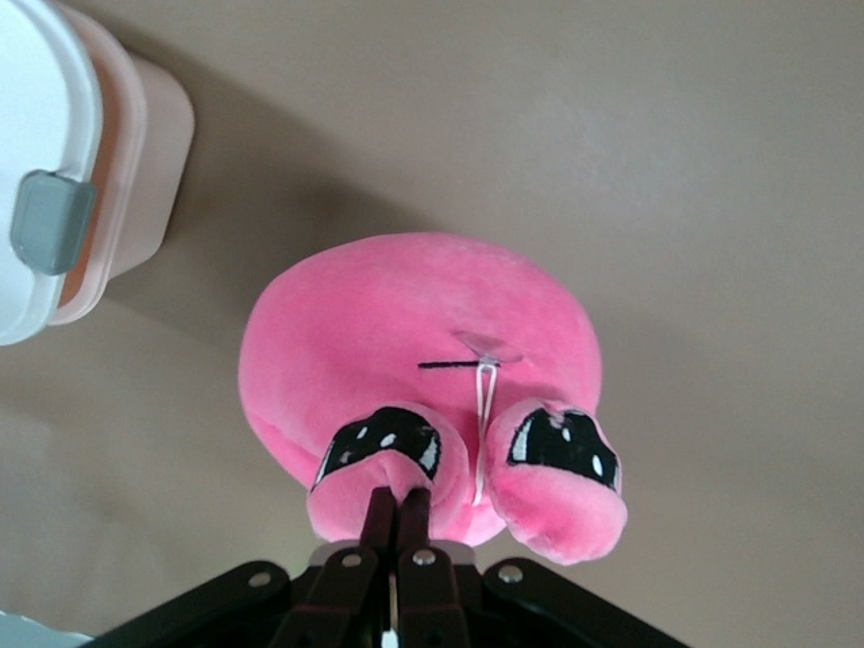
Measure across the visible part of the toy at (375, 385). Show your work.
Actual size ≈ 15.5 cm
Endpoints: (240, 372), (596, 407)
Apparent size = √((596 − 240)² + (407 − 372)²) = 358 px
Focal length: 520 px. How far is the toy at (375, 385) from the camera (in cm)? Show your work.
Distance = focal length × actual size ÷ apparent size = 520 × 15.5 ÷ 358 = 22.5 cm
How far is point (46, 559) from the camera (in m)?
0.693
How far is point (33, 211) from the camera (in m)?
0.330
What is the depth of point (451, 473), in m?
0.171
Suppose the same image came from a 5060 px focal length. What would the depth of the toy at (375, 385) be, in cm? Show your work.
Distance = focal length × actual size ÷ apparent size = 5060 × 15.5 ÷ 358 = 219.1 cm
